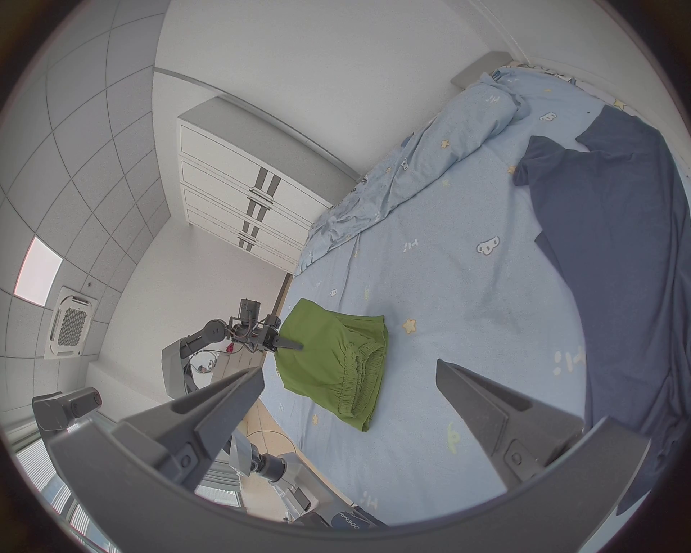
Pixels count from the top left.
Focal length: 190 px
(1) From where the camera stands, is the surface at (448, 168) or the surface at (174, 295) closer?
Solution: The surface at (448, 168).
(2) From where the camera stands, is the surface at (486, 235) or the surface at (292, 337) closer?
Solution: The surface at (486, 235).
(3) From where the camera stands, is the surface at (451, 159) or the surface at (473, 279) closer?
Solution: The surface at (473, 279).
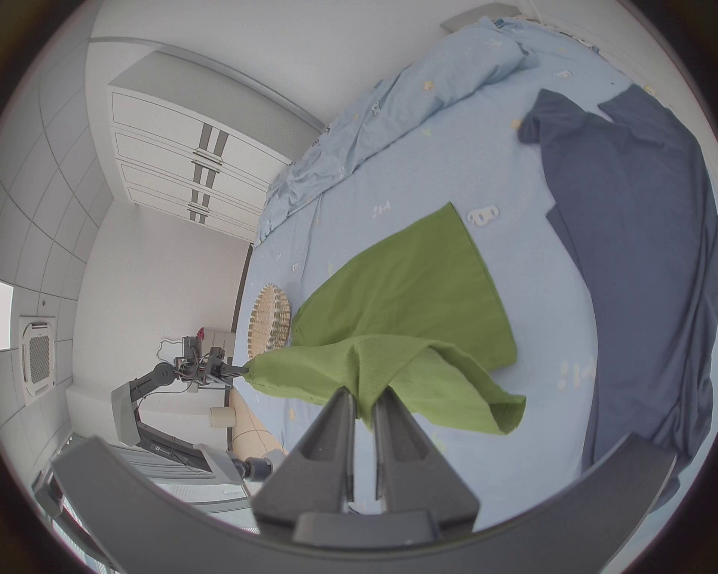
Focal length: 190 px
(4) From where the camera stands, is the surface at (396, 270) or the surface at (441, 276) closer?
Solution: The surface at (441, 276).
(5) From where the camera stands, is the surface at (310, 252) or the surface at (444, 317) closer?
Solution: The surface at (444, 317).
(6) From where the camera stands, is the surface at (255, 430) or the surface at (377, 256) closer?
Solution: The surface at (377, 256).
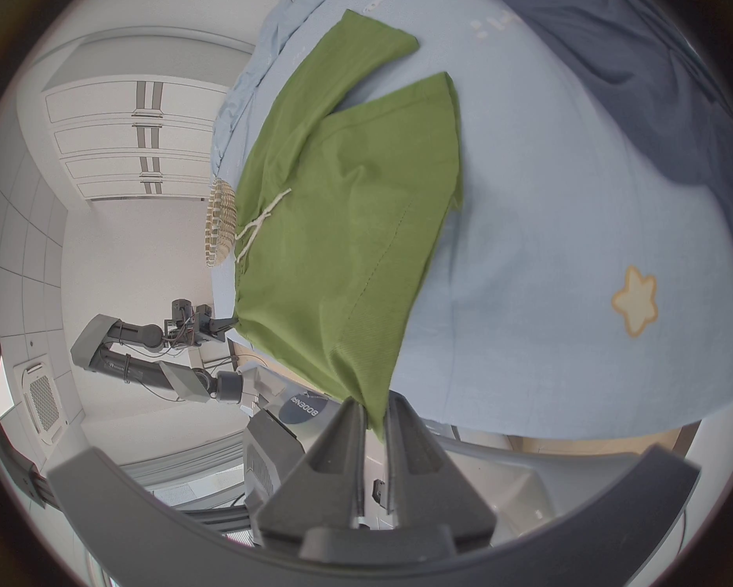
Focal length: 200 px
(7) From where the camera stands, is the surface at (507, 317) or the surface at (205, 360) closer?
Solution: The surface at (507, 317).
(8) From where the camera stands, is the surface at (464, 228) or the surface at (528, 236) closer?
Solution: The surface at (528, 236).
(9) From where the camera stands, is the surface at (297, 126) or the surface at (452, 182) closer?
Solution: The surface at (452, 182).
